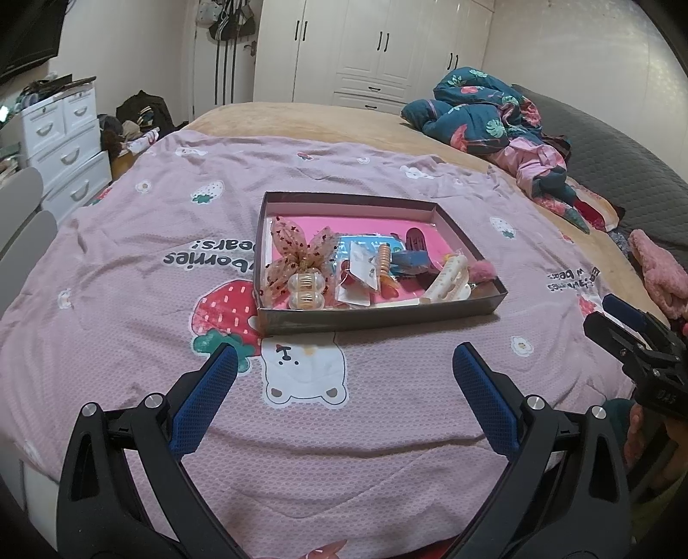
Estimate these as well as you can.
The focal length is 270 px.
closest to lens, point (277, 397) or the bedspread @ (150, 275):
point (277, 397)
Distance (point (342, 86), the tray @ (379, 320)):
2.674 m
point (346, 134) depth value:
0.890 m
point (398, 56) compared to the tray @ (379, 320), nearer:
the tray @ (379, 320)
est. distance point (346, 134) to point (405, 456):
0.980 m
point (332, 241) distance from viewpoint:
0.306 m
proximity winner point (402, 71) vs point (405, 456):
point (405, 456)
